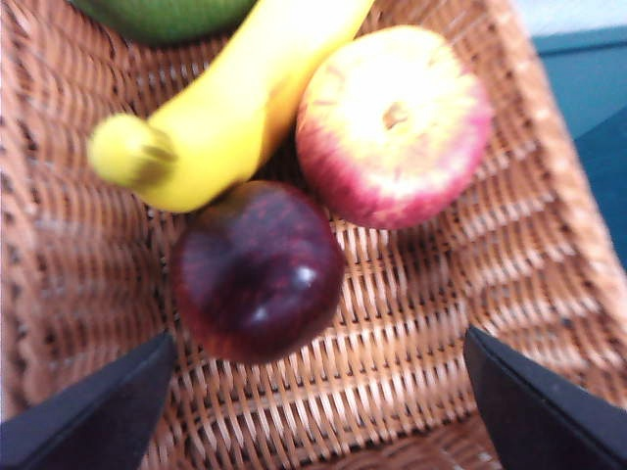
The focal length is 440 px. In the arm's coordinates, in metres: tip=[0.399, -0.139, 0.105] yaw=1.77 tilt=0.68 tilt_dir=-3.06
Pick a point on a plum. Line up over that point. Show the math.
Plum: pixel (257, 269)
Going straight down, the gripper lands at: (307, 356)
Offset right in the image ~ -0.020 m
Offset up in the image ~ 0.021 m
Image right, in the arm's axes = (cos(yaw), sin(yaw)) = (cos(1.77), sin(1.77)) = (-0.198, 0.980)
Image up, in the arm's axes = (-sin(yaw), cos(yaw)) = (-0.980, -0.198)
Move = offset right * image right + offset up * image up = -0.020 * (-0.198, 0.980) + 0.021 * (-0.980, -0.198) = (-0.017, -0.024) m
Goal = tip + move = (0.399, -0.139) + (-0.017, -0.024) = (0.382, -0.163) m
Length of the move = sqrt((-0.017)**2 + (-0.024)**2) = 0.029 m
Lined up before the move (within 0.02 m)? 0.029 >= 0.02, so no
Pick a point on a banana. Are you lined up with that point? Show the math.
Banana: pixel (220, 112)
Going straight down, the gripper lands at: (307, 356)
Offset right in the image ~ -0.034 m
Offset up in the image ~ 0.075 m
Image right, in the arm's axes = (cos(yaw), sin(yaw)) = (cos(1.77), sin(1.77)) = (-0.198, 0.980)
Image up, in the arm's axes = (-sin(yaw), cos(yaw)) = (-0.980, -0.198)
Move = offset right * image right + offset up * image up = -0.034 * (-0.198, 0.980) + 0.075 * (-0.980, -0.198) = (-0.067, -0.048) m
Goal = tip + move = (0.399, -0.139) + (-0.067, -0.048) = (0.332, -0.187) m
Length of the move = sqrt((-0.067)**2 + (-0.048)**2) = 0.082 m
Lined up (within 0.02 m)? 0.082 >= 0.02, so no
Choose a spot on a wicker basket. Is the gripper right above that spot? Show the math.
Wicker basket: pixel (421, 324)
Going straight down, the gripper lands at: (307, 356)
Offset right in the image ~ 0.051 m
Offset up in the image ~ 0.013 m
Image right, in the arm's axes = (cos(yaw), sin(yaw)) = (cos(1.77), sin(1.77)) = (-0.198, 0.980)
Image up, in the arm's axes = (-sin(yaw), cos(yaw)) = (-0.980, -0.198)
Move = offset right * image right + offset up * image up = 0.051 * (-0.198, 0.980) + 0.013 * (-0.980, -0.198) = (-0.023, 0.047) m
Goal = tip + move = (0.399, -0.139) + (-0.023, 0.047) = (0.376, -0.092) m
Length of the move = sqrt((-0.023)**2 + 0.047**2) = 0.052 m
Lined up (within 0.02 m)? 0.052 >= 0.02, so no
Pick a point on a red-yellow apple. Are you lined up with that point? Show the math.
Red-yellow apple: pixel (392, 121)
Going straight down, the gripper lands at: (307, 356)
Offset right in the image ~ 0.022 m
Offset up in the image ~ 0.071 m
Image right, in the arm's axes = (cos(yaw), sin(yaw)) = (cos(1.77), sin(1.77)) = (-0.198, 0.980)
Image up, in the arm's axes = (-sin(yaw), cos(yaw)) = (-0.980, -0.198)
Move = offset right * image right + offset up * image up = 0.022 * (-0.198, 0.980) + 0.071 * (-0.980, -0.198) = (-0.074, 0.008) m
Goal = tip + move = (0.399, -0.139) + (-0.074, 0.008) = (0.325, -0.131) m
Length of the move = sqrt((-0.074)**2 + 0.008**2) = 0.074 m
Lined up (within 0.02 m)? 0.074 >= 0.02, so no
